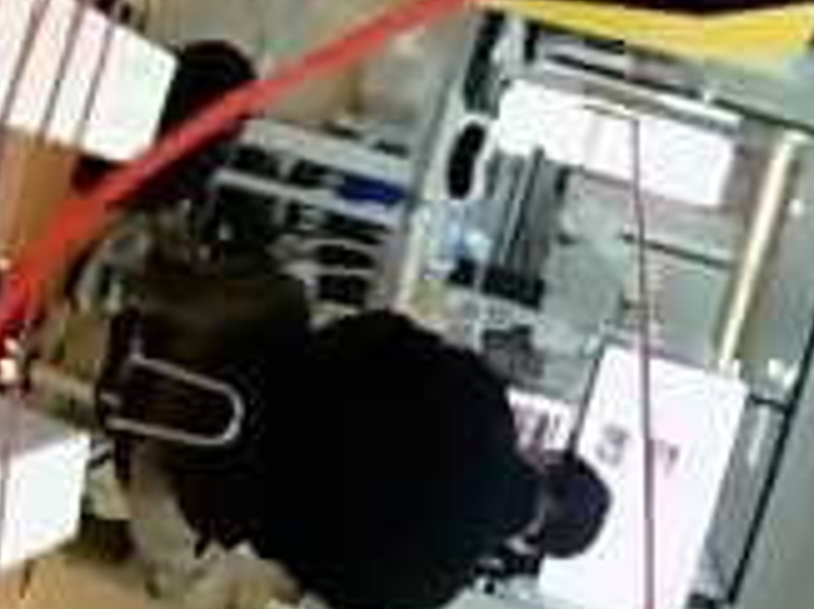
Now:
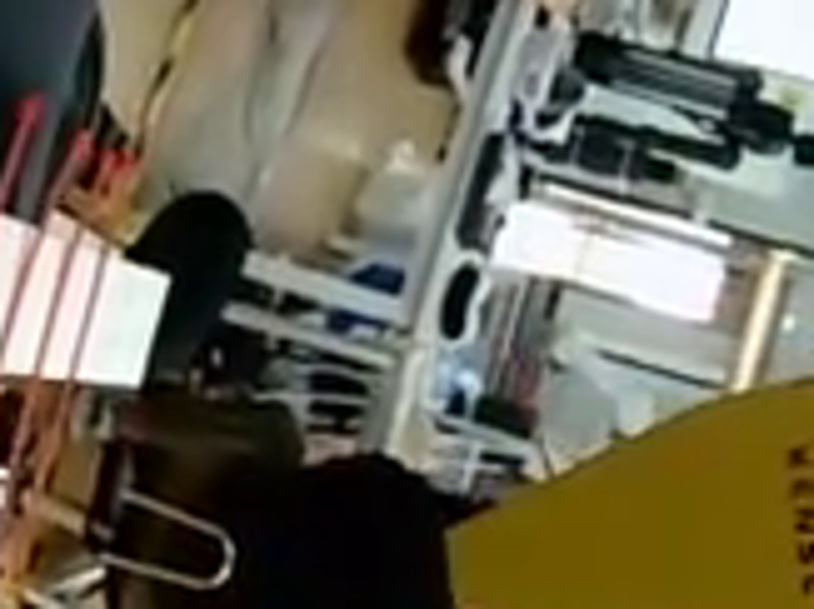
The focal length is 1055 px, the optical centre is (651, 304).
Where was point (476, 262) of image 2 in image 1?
[482, 122]
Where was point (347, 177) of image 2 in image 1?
[352, 52]
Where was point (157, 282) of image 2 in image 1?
[164, 63]
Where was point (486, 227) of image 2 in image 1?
[492, 87]
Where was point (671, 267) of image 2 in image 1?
[679, 149]
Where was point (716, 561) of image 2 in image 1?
out of view
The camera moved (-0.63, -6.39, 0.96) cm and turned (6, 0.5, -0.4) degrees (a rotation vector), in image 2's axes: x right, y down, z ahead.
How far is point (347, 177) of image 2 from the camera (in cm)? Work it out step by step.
Match in image 1: (352, 52)
Lens distortion: too large to triangulate
Depth ≈ 359.5 cm
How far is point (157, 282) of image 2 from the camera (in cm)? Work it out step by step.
Match in image 1: (164, 63)
Lens distortion: too large to triangulate
Depth ≈ 49.4 cm
